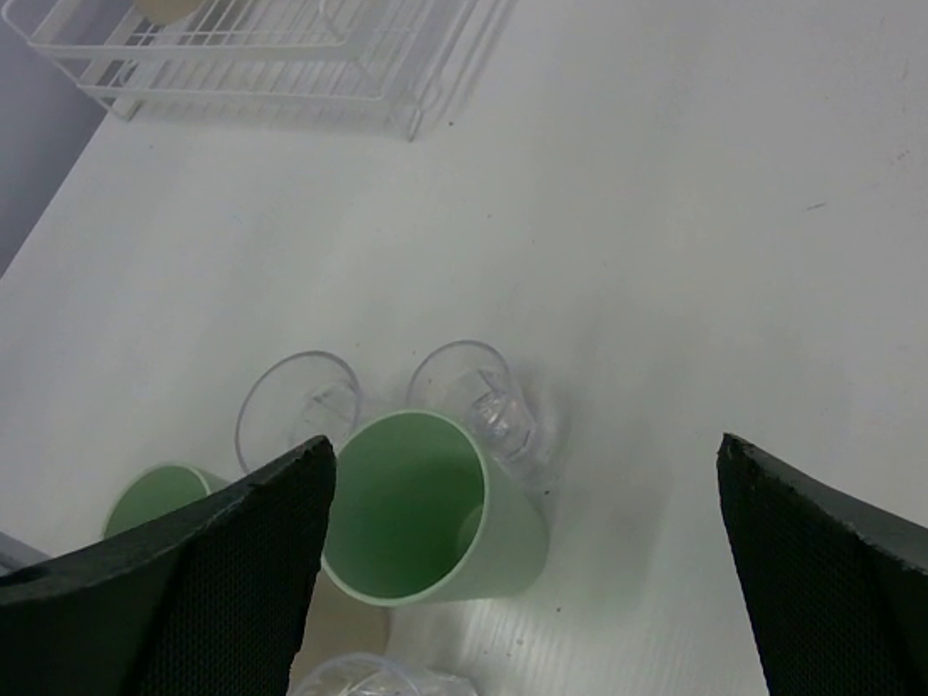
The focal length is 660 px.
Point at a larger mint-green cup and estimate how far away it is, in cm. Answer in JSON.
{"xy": [431, 525], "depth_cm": 37.6}
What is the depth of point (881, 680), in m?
0.079
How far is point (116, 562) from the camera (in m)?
0.081
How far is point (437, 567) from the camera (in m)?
0.367
